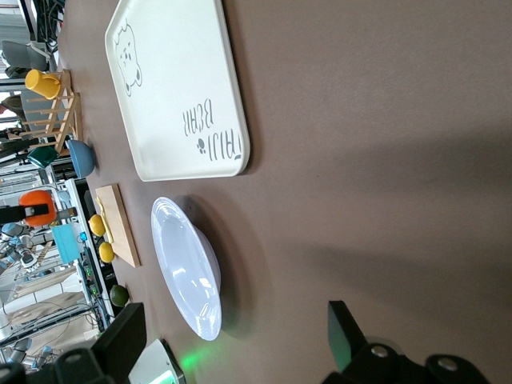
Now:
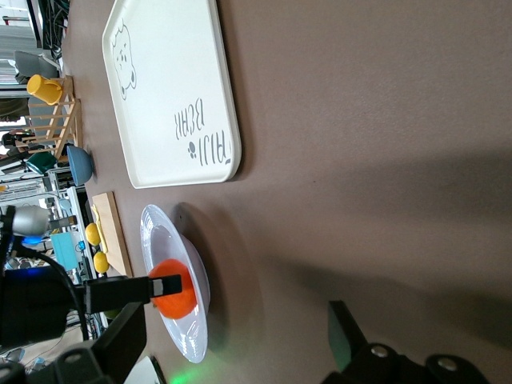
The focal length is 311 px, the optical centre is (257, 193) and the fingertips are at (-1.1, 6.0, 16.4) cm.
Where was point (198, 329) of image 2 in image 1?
[211, 310]
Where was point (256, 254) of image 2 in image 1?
[266, 240]
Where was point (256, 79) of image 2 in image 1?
[263, 83]
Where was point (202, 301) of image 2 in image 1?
[215, 284]
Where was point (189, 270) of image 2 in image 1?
[201, 257]
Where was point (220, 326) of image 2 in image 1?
[231, 307]
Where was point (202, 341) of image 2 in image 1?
[216, 320]
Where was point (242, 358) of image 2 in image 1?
[253, 334]
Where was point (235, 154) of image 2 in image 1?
[245, 151]
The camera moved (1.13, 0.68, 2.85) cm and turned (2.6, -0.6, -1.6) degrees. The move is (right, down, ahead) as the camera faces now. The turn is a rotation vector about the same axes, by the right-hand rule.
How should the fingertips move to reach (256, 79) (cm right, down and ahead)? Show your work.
Same point in image 1: (263, 83)
Lens distortion: small
With the camera's turn undone = (263, 83) rotated by (-2.6, 0.6, 1.6) degrees = (269, 99)
Shift in y = 99 - 79 = 20 px
Pixels from centre = 99 - 193 = -94 px
Depth = (focal length * move down - pixels from centre * move ahead) / shift = (311 * 0.68 - (-94) * 2.85) / 20 = (211.48 - (-267.9)) / 20 = 479.38 / 20 = 24.0 cm
Right of the camera = (x - centre x) * depth / focal length = (256 - 257) * 24.0 / 311 = -0.1 cm
Down from the camera = (y - centre y) * depth / focal length = (79 - 193) * 24.0 / 311 = -8.8 cm
From the fingertips = (right, down, depth) - fingertips = (-0.1, -8.8, 24.0) - (-1.1, 6.0, 16.4) = (1.0, -14.8, 7.6) cm
Is that point where the fingertips would close? no
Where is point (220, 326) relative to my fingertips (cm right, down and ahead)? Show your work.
Same point in image 1: (231, 307)
Lens distortion: small, but there's too little parallax to triangulate reliably
Depth: about 39.3 cm
Right of the camera: about -4.8 cm
Down from the camera: about 17.0 cm
From the fingertips = (right, down, depth) - fingertips = (-4.8, 17.0, 39.3) - (-1.1, 6.0, 16.4) = (-3.7, 11.0, 22.9) cm
Is that point where the fingertips would close? no
